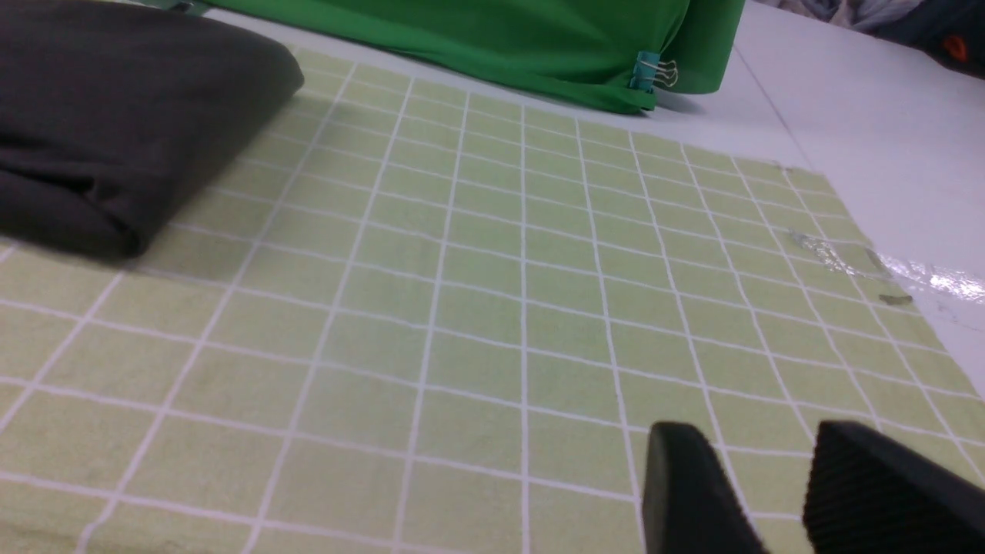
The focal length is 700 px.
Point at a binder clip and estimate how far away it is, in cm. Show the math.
Pixel: (651, 70)
Endpoints: (633, 68), (676, 78)
Span in the image = sqrt((676 - 633)^2 + (78 - 68)^2) = 44 px
True span ≈ 4.3 cm
Distance = focal length * true span / span in the image = 700 * 4.3 / 44 = 68.4 cm
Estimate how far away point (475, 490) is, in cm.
25.6
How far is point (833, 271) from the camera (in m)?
0.45
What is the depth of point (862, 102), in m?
0.80
